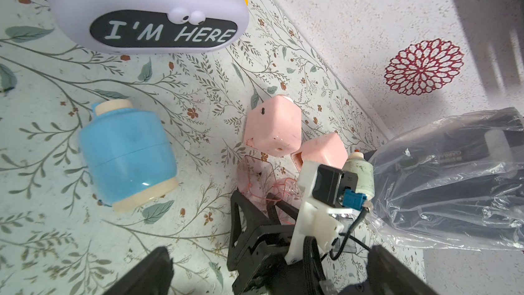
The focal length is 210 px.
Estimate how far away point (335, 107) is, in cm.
51.0
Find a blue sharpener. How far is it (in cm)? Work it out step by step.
Position in the image: (129, 159)
Opposite edges: (106, 101), (146, 201)
Apparent size = √((146 − 106)² + (201 − 101)²) = 108 px
Real size ≈ 7.8 cm
Depth = focal length × real size / apparent size = 210 × 7.8 / 108 = 15.2 cm
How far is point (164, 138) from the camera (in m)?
0.175
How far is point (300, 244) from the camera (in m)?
0.195
